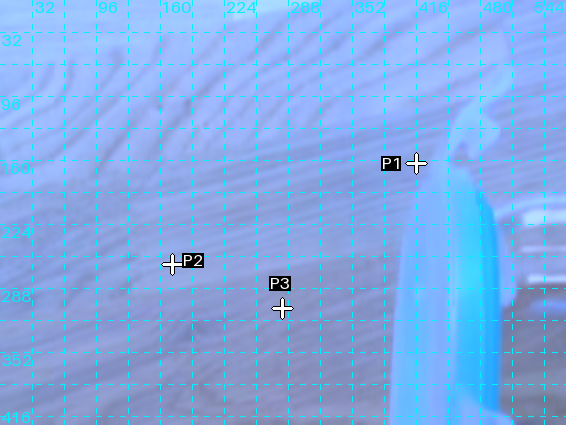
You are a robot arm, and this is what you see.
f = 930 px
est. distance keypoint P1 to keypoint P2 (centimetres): 10
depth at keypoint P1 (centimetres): 34
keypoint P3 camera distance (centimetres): 34
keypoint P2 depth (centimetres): 35
